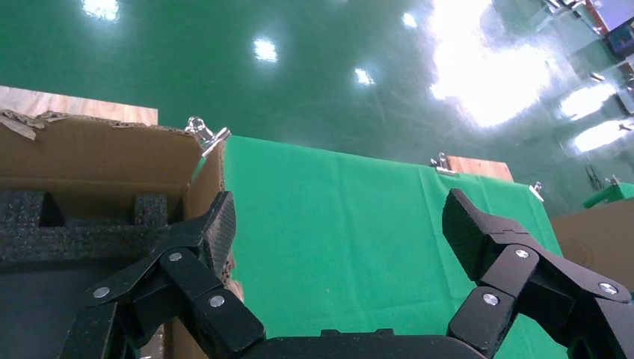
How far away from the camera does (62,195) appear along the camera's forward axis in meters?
0.363

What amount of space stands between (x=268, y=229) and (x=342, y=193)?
0.188 metres

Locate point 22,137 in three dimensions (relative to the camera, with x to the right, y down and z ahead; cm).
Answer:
(-24.5, -3.8, 26.7)

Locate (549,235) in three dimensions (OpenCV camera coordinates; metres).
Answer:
(0.800, 0.182, 1.115)

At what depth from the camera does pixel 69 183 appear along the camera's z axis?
1.140ft

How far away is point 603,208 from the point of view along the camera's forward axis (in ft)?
5.234

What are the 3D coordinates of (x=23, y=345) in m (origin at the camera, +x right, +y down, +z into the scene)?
(-0.342, 0.189, 0.377)

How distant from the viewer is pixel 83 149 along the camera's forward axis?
30.3 cm

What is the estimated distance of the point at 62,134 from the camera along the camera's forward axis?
0.280 m

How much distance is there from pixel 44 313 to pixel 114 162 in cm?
22.4

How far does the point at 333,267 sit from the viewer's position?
1.987 feet

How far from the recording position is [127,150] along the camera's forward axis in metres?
0.323

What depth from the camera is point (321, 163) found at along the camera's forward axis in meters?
0.675

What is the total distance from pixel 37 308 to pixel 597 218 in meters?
2.132

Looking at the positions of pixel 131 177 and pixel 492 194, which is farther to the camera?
pixel 492 194

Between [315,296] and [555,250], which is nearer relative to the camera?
[315,296]

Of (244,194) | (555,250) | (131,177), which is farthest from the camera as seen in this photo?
(555,250)

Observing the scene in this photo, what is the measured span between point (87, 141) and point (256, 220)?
297 millimetres

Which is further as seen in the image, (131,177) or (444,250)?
(444,250)

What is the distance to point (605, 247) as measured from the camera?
1598 millimetres

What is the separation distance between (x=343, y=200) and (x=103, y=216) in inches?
16.38

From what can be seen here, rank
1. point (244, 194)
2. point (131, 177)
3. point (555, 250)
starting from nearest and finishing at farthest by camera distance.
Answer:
1. point (131, 177)
2. point (244, 194)
3. point (555, 250)

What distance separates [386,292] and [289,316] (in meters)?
0.219
